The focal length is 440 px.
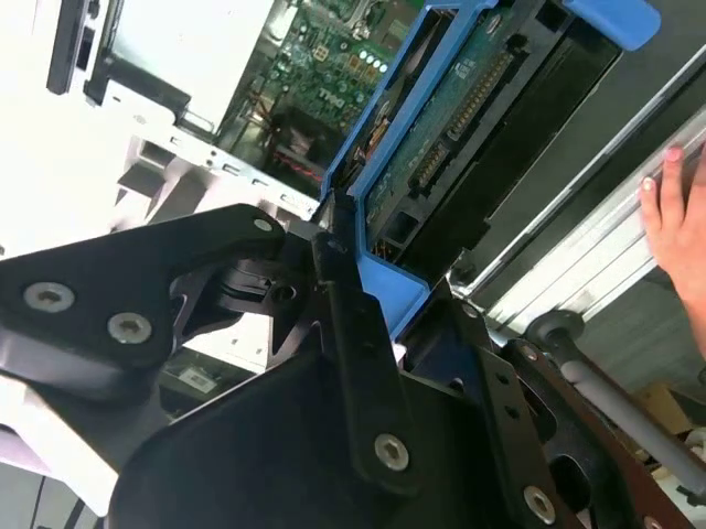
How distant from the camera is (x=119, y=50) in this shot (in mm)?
271

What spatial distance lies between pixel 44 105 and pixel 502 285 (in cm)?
48.4

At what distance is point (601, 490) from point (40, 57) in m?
0.341

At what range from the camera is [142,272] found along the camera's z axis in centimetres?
7.7

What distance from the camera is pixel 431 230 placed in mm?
124

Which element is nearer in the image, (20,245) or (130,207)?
(130,207)

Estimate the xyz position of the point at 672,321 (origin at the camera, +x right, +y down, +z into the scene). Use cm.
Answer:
(134.4, 24.6, 181.0)

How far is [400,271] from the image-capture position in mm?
121

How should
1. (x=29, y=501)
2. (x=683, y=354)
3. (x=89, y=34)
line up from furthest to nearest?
(x=683, y=354) → (x=29, y=501) → (x=89, y=34)

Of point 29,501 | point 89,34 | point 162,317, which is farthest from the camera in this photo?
point 29,501

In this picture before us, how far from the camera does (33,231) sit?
538 mm

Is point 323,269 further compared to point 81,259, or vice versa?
point 323,269

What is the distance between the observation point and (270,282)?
0.111 m

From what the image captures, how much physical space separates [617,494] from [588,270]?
1.826 feet

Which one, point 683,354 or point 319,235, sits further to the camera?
point 683,354

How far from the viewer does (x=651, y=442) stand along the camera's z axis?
0.539 meters

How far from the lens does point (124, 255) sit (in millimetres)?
78

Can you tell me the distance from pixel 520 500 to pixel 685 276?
0.596 meters

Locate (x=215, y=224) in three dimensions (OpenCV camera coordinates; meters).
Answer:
(-0.030, -0.009, 0.099)

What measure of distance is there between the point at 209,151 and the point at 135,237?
0.233 meters

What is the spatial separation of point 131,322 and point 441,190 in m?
0.083

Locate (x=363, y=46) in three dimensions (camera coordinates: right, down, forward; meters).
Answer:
(0.011, -0.197, 0.397)

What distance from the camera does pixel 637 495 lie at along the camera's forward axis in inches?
3.21
